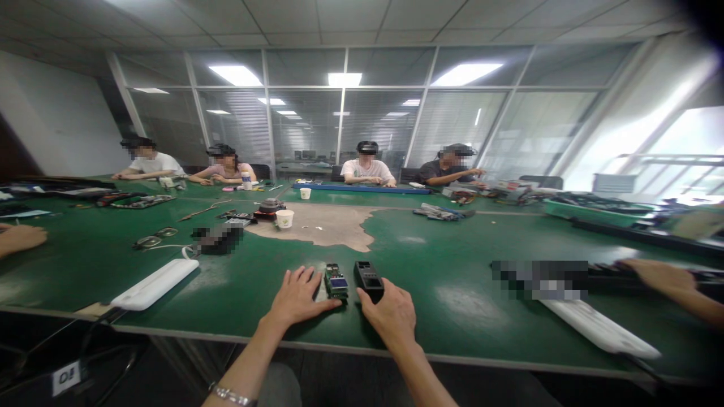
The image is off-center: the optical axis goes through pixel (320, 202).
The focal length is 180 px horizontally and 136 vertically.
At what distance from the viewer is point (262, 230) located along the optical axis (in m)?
0.717

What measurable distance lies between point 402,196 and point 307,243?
106.4cm

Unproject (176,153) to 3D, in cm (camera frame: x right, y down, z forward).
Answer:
(-271.9, -124.2, 331.9)

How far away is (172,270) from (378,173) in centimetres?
194.5

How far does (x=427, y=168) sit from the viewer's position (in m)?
1.994

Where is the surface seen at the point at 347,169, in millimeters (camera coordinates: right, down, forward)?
(291, -470, 1844)

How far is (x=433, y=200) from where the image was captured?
52.80 inches

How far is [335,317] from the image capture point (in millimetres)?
355

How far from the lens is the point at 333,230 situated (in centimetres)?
74.2

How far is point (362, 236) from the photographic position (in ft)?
2.288

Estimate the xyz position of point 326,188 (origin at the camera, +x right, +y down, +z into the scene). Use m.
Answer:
(0.058, -0.165, 1.471)

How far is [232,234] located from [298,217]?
12.12 inches

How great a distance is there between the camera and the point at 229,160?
6.246ft

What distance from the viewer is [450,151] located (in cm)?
207.2

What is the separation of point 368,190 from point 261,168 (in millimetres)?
1270

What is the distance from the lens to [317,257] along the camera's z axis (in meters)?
0.544
